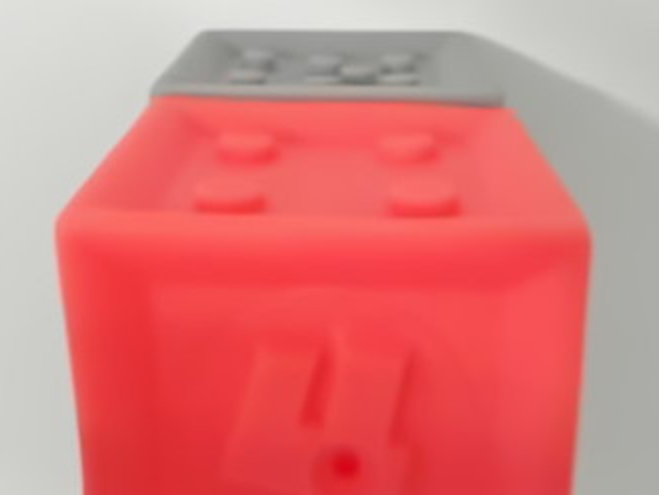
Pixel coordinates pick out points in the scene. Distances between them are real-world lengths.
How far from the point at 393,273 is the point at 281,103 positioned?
0.051 metres

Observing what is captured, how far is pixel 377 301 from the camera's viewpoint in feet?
0.338

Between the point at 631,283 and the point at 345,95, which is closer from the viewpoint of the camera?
the point at 345,95

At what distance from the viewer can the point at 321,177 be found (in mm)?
120

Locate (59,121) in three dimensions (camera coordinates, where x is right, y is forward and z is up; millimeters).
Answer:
(-55, 206, 26)

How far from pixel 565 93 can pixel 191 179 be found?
4.25 inches

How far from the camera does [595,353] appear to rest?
22.1 cm

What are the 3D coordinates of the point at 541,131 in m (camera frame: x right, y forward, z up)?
(0.043, 0.205, 0.024)

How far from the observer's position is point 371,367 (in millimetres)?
105

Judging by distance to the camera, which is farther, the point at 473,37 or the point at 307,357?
the point at 473,37

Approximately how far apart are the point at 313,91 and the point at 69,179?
0.260ft

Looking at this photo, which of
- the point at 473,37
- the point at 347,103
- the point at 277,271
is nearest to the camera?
the point at 277,271

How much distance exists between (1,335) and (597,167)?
0.131 metres

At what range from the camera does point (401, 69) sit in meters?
0.182

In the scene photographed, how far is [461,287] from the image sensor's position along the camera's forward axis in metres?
0.102

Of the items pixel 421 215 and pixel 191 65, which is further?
pixel 191 65

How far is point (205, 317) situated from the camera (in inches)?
4.09

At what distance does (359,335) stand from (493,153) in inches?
1.41

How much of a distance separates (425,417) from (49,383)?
139mm

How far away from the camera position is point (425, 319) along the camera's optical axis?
0.103 metres

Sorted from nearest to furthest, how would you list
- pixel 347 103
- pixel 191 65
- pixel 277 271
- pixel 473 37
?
1. pixel 277 271
2. pixel 347 103
3. pixel 191 65
4. pixel 473 37

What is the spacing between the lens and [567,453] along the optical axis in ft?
0.356

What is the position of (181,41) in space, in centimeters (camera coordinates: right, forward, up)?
(-2.9, 20.0, 4.1)
